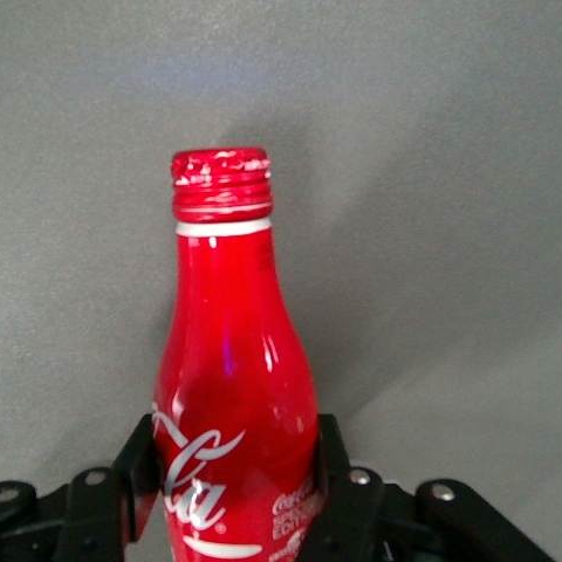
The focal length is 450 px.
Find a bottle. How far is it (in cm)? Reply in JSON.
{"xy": [234, 406], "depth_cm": 11.2}
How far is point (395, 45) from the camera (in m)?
0.143
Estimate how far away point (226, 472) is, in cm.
11.3
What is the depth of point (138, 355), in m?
0.158
